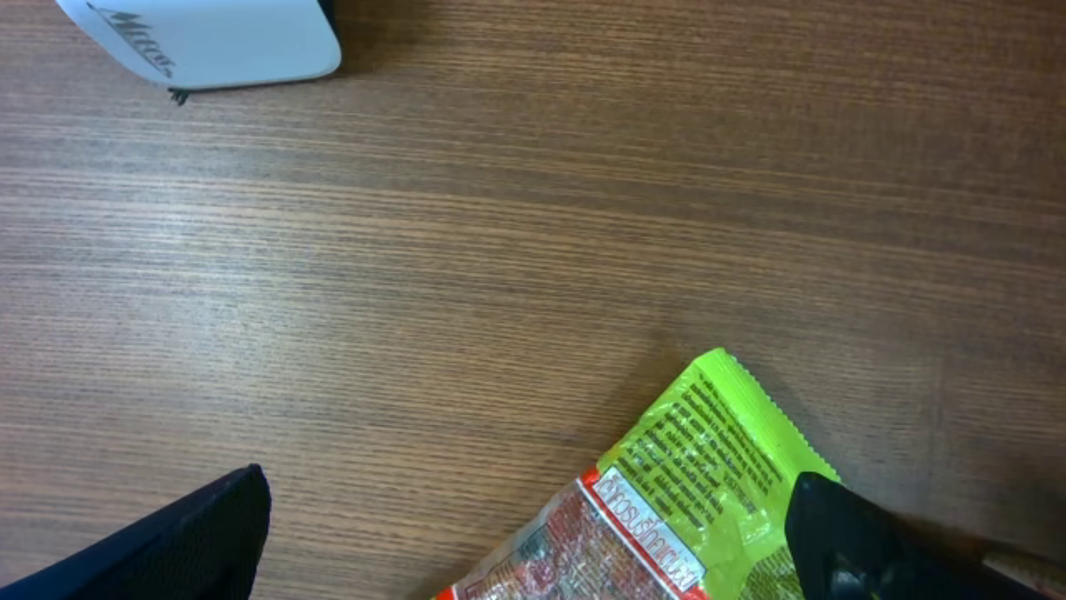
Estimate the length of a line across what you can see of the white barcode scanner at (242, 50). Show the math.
Real size ≈ 8.7 cm
Edge pixels: (107, 50), (340, 50)
Size in pixels = 340 − 107 = 233 px
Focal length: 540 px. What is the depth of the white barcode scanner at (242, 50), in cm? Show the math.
Distance from the camera = focal length × real size ÷ size in pixels = 540 × 8.7 ÷ 233 = 20.2 cm
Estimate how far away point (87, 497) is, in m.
0.227
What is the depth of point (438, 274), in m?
0.231
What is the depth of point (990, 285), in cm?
22.7
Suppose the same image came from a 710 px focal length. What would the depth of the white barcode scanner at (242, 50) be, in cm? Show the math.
Distance from the camera = focal length × real size ÷ size in pixels = 710 × 8.7 ÷ 233 = 26.5 cm
